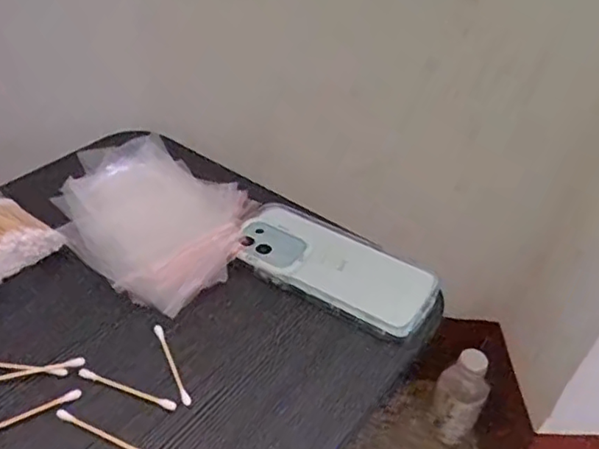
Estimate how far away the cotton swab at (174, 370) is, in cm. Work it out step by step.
Opposite edges: (155, 324), (189, 406)
Physical size across the line of sight ≈ 6.0 cm
Apparent size = √((189 − 155)² + (406 − 324)²) = 89 px
Focal length ≈ 580 px
Depth = focal length × physical size / apparent size = 580 × 6.0 / 89 = 39.1 cm
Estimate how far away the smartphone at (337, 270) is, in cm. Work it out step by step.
Opposite edges: (242, 226), (429, 311)
Physical size across the line of sight ≈ 16.5 cm
Apparent size = √((429 − 242)² + (311 − 226)²) = 205 px
Depth = focal length × physical size / apparent size = 580 × 16.5 / 205 = 46.7 cm
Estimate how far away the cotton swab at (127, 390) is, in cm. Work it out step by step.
Opposite edges: (78, 371), (176, 408)
Physical size across the line of sight ≈ 6.8 cm
Apparent size = √((176 − 78)² + (408 − 371)²) = 105 px
Depth = focal length × physical size / apparent size = 580 × 6.8 / 105 = 37.6 cm
